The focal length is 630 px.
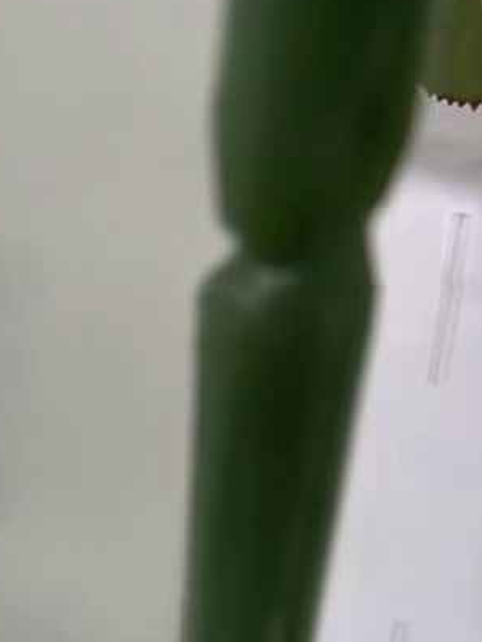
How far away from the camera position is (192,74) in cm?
31.8

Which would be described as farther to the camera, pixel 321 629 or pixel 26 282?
pixel 26 282

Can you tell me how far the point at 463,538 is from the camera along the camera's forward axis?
0.258 m

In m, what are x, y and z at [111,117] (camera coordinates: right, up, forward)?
(-0.064, 0.099, 0.322)

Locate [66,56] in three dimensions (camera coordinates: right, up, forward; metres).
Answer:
(-0.087, 0.131, 0.331)

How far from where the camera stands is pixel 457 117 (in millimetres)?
280

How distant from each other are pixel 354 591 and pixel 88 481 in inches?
5.28

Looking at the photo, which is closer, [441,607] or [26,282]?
[441,607]

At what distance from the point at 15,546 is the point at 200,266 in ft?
0.538

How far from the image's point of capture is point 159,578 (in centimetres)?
28.5

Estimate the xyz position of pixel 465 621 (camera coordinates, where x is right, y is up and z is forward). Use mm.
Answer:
(95, -128, 252)

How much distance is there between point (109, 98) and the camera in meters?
0.324

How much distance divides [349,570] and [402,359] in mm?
96

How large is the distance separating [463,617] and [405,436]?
0.264ft

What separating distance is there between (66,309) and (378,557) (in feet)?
0.615

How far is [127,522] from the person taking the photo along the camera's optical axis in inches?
11.49

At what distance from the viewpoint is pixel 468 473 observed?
0.262m

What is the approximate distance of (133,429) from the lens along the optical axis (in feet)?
0.977

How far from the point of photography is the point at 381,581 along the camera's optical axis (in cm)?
26.1

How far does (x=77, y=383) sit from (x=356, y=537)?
0.492 feet
